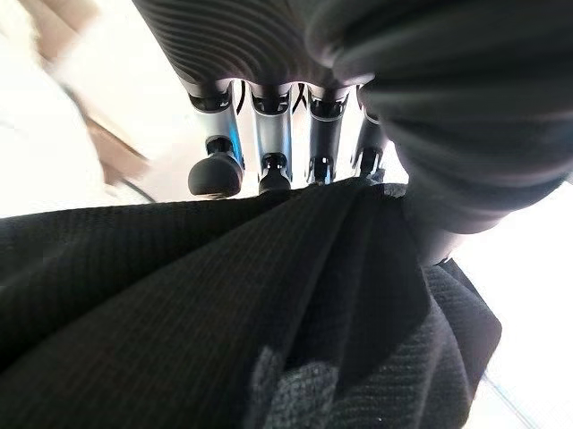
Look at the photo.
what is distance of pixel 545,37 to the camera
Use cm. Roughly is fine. 4 cm.
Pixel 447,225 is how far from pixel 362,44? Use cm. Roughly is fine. 5 cm.
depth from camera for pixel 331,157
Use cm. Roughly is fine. 15 cm.
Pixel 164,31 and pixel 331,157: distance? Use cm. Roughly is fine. 10 cm.
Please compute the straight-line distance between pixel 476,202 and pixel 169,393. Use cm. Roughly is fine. 7 cm.
